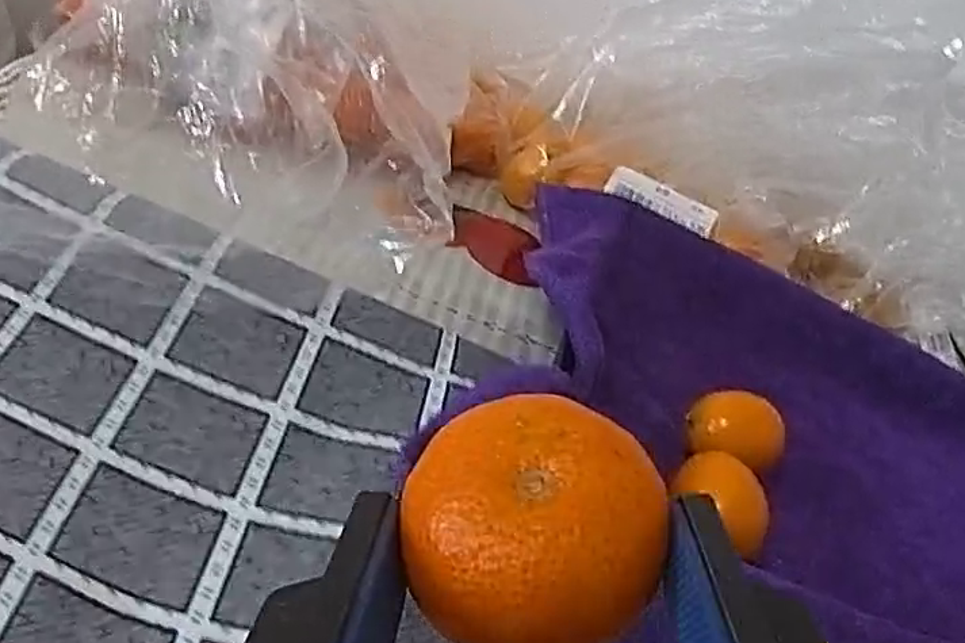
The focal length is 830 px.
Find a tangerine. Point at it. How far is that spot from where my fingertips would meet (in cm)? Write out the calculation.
Where the fingertips would meet: at (531, 521), depth ≈ 13.1 cm
Tangerine: at (532, 524), depth ≈ 10.4 cm
Ahead = object depth − fingertip depth = 10.4 − 13.1 = -2.7 cm
Right of the fingertips ≈ 0.0 cm
Down from the fingertips ≈ -0.7 cm
Distance = √(ahead² + right² + down²) = √((-2.7)² + 0.0² + (-0.7)²) = 2.8 cm
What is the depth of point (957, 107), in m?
0.454
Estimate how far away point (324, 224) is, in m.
0.292
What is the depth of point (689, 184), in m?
0.424
